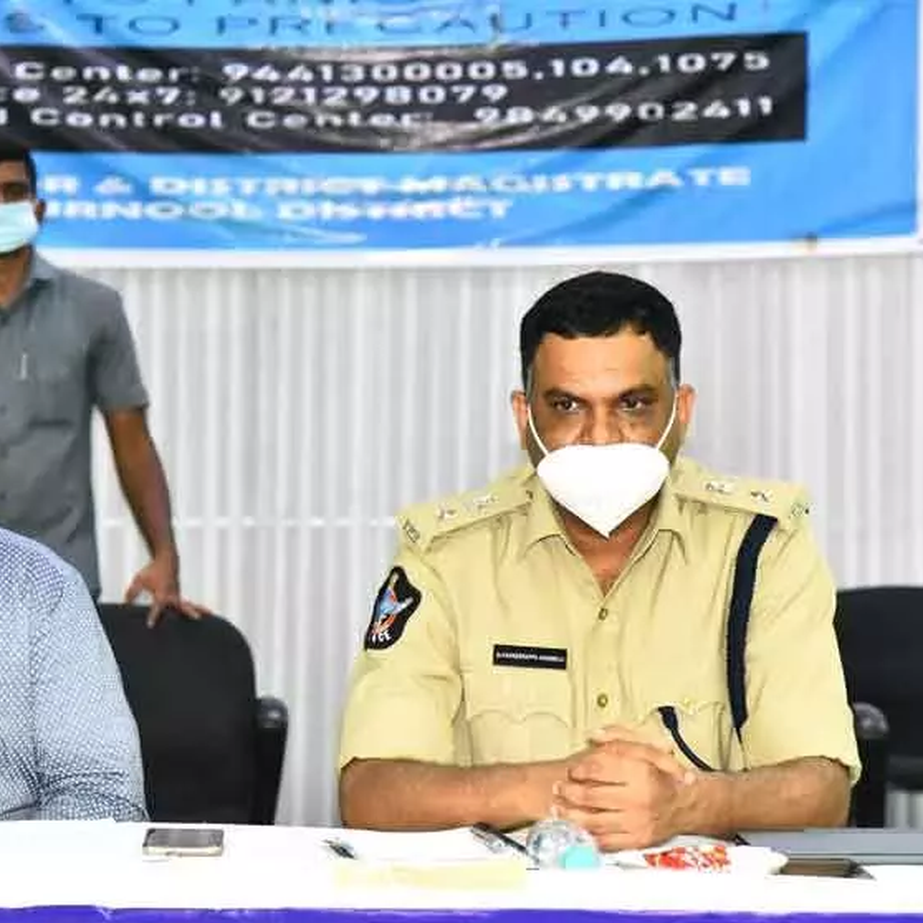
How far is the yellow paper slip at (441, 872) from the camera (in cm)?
183.1
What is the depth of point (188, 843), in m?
2.03
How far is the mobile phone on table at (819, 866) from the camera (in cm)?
198.8
